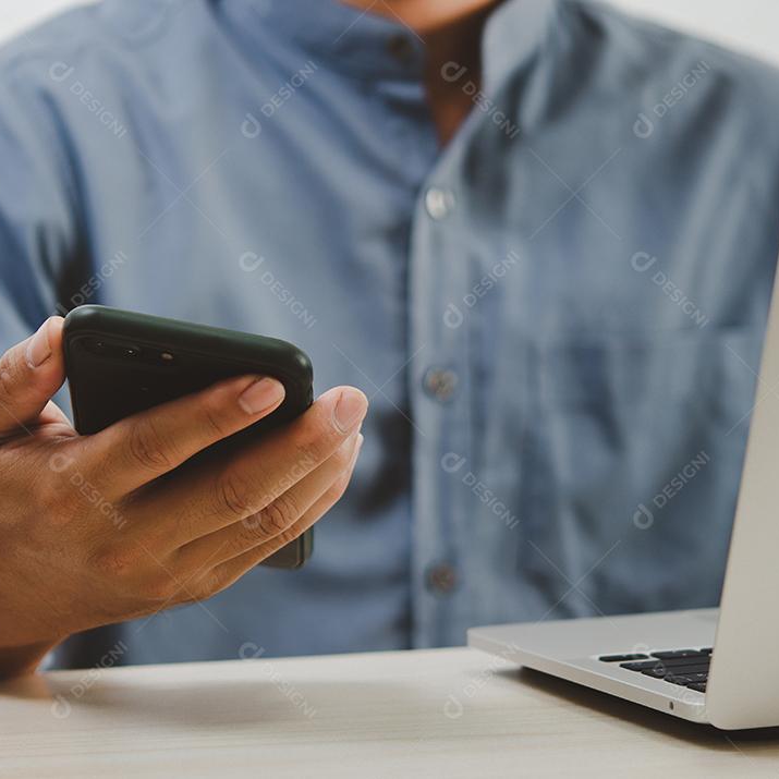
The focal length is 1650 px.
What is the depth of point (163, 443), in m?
0.511
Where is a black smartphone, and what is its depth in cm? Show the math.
Position in the image: (172, 372)
Edge pixels: (64, 329), (288, 422)
Apparent span = sqrt((288 - 64)**2 + (422 - 329)**2) = 243 px
Physical span ~ 7.4 cm
Distance from the camera = focal length * physical span / apparent span = 1650 * 7.4 / 243 = 50.2 cm
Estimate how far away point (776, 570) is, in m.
0.455
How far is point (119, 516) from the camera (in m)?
0.547
